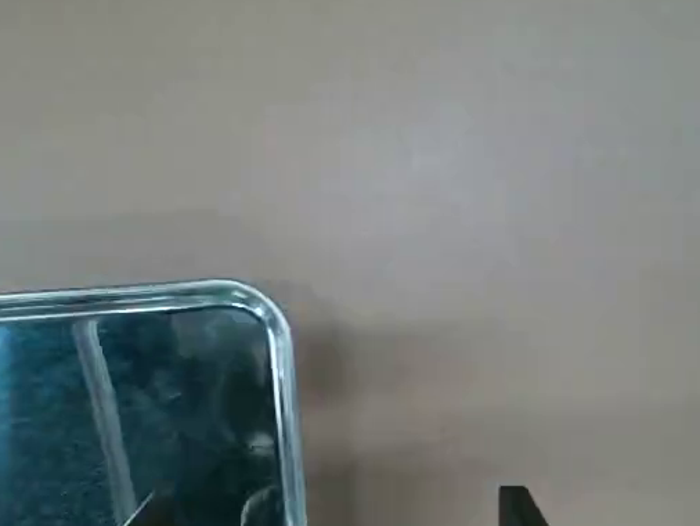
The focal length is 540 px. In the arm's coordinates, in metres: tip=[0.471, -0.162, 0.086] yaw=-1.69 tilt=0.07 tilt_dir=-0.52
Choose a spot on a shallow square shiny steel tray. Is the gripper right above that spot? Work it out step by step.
Shallow square shiny steel tray: at (79, 402)
Going straight down, the gripper lands at: (351, 419)
Error right in the picture: about -0.114 m
Error up in the picture: about 0.010 m
Picture right, in the arm's axes = (cos(yaw), sin(yaw)) = (cos(-1.69), sin(-1.69)) = (-0.119, -0.993)
Picture up, in the arm's axes = (-sin(yaw), cos(yaw)) = (0.993, -0.119)
Move = error right * picture right + error up * picture up = -0.114 * (-0.119, -0.993) + 0.010 * (0.993, -0.119) = (0.023, 0.112) m
New position = tip + move = (0.471, -0.162) + (0.023, 0.112) = (0.494, -0.050) m
Distance to move = sqrt(0.023^2 + 0.112^2) = 0.114 m
Lined up (within 0.02 m)? 0.114 >= 0.02, so no
